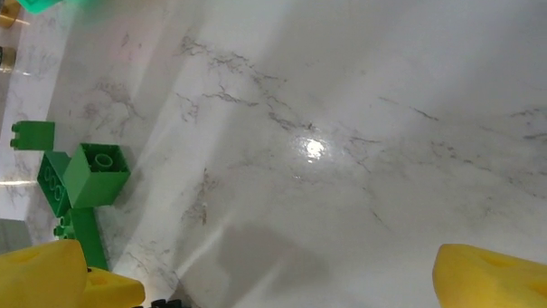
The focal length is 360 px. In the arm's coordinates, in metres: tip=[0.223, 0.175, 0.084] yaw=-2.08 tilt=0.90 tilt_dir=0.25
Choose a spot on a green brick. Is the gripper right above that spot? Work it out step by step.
Green brick: pixel (98, 172)
Where the gripper would land: (374, 234)
Gap right in the image: about -0.192 m
Gap up in the image: about 0.028 m
Image right, in the arm's axes = (cos(yaw), sin(yaw)) = (cos(-2.08), sin(-2.08)) = (-0.487, -0.873)
Image up, in the arm's axes = (-sin(yaw), cos(yaw)) = (0.873, -0.487)
Move = gap right * image right + gap up * image up = -0.192 * (-0.487, -0.873) + 0.028 * (0.873, -0.487) = (0.118, 0.154) m
Target = tip + move = (0.223, 0.175) + (0.118, 0.154) = (0.341, 0.329) m
Distance to move = sqrt(0.118^2 + 0.154^2) = 0.194 m
Lined up (within 0.02 m)? 0.194 >= 0.02, so no
